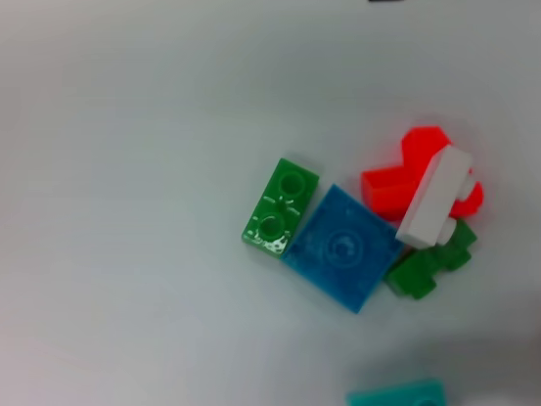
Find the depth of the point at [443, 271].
Around 205 millimeters.
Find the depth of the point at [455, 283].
Around 205 millimeters.
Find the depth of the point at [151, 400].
Around 195 millimeters.
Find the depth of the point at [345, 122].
Around 214 millimeters.
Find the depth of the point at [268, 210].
Around 197 millimeters.
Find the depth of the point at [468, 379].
Around 199 millimeters.
